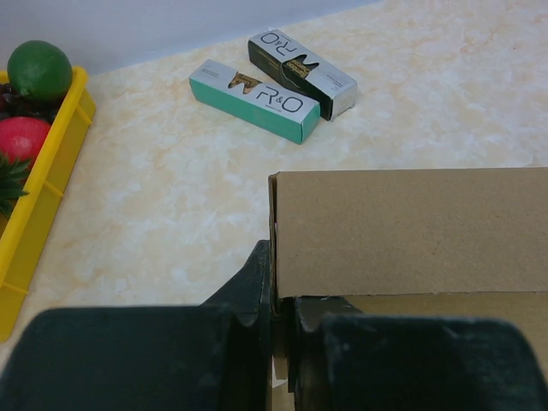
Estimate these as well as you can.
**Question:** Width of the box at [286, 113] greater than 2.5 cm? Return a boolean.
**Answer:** True

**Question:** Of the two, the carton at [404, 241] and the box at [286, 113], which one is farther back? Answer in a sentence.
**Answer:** From the camera's viewpoint, the farther of the carton at [404, 241] and the box at [286, 113] is the box.

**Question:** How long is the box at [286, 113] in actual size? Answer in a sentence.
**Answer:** The real-world length of the box at [286, 113] comes to approximately 19.1 cm.

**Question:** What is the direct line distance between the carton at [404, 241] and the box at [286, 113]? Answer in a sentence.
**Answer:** The real-world distance between the carton at [404, 241] and the box at [286, 113] is approximately 35.3 cm.

